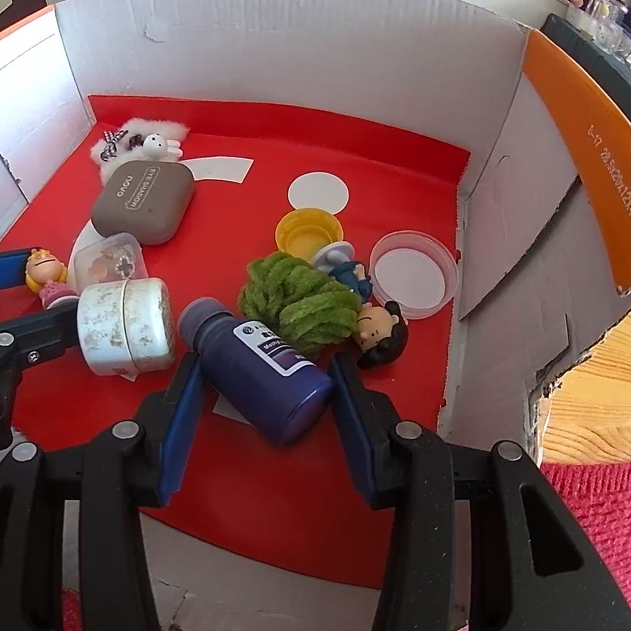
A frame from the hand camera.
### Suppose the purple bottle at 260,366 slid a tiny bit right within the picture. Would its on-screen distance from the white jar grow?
Yes.

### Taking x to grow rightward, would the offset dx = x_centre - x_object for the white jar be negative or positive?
Positive.

